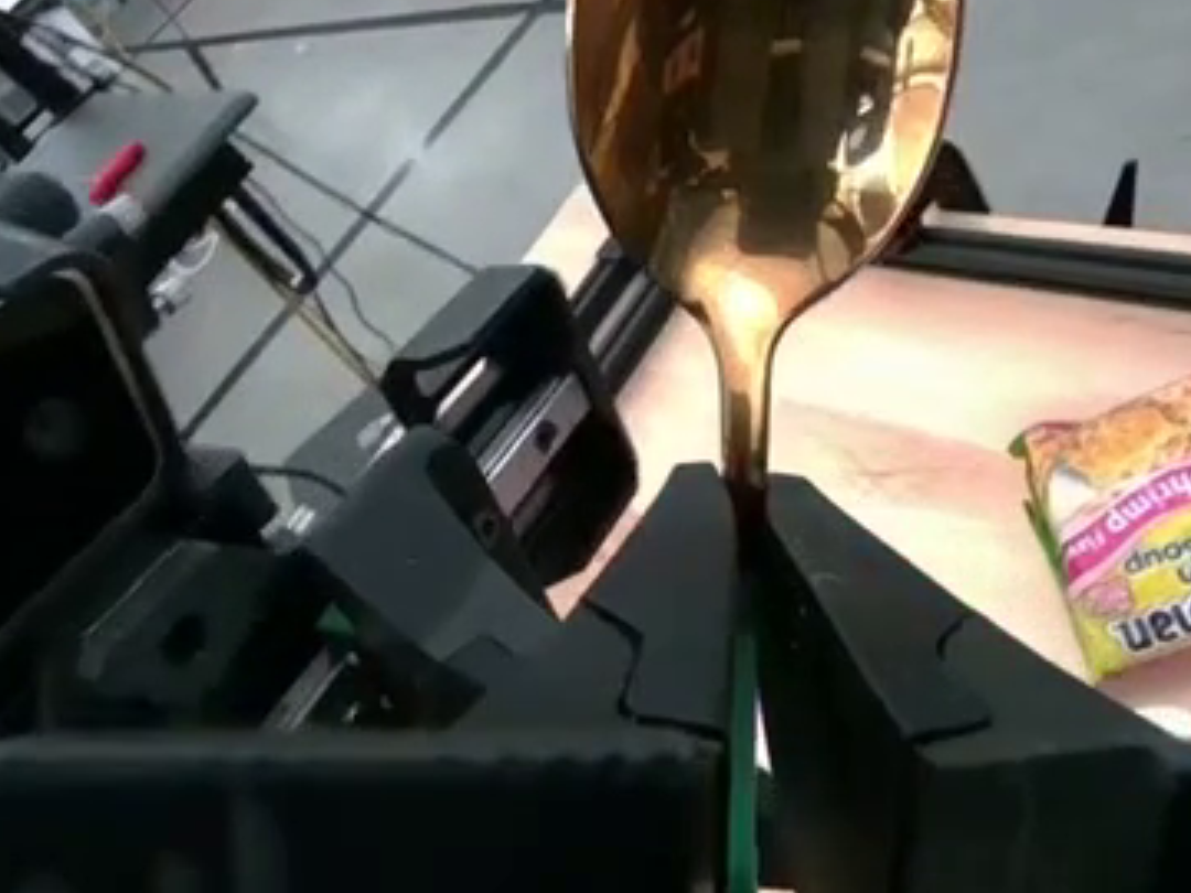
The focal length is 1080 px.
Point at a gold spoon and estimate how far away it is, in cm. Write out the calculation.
Location: (765, 4)
Edge pixels: (570, 114), (944, 114)
Apparent size = 944 - 570 = 374 px
Real size ≈ 3.6 cm
Depth = focal length * real size / apparent size = 1080 * 3.6 / 374 = 10.4 cm
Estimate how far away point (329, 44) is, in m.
4.203
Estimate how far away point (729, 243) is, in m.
0.104
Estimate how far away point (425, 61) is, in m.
3.590
